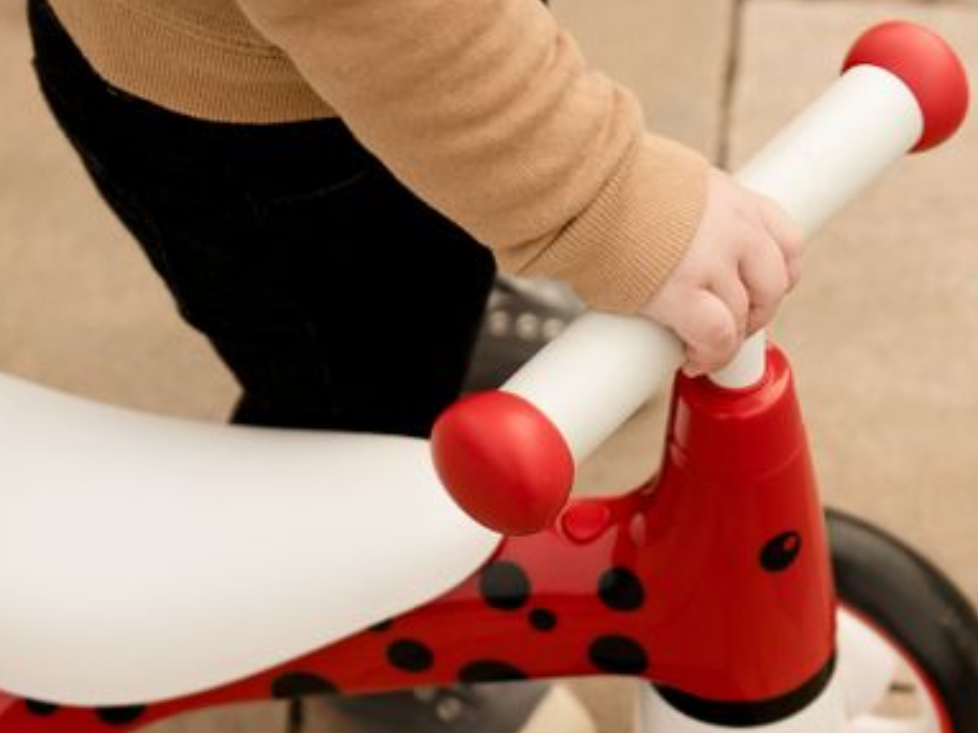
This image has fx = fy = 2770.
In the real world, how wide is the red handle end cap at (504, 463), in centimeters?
Roughly 4.5cm.

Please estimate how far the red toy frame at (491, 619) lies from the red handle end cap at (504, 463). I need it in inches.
Roughly 9.0in in a straight line.

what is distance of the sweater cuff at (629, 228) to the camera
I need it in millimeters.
Maybe 842mm.

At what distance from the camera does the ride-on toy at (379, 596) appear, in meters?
Roughly 0.992m.

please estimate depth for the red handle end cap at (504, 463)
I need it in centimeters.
Around 80.9cm.

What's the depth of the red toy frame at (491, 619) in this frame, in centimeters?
Around 103.2cm.

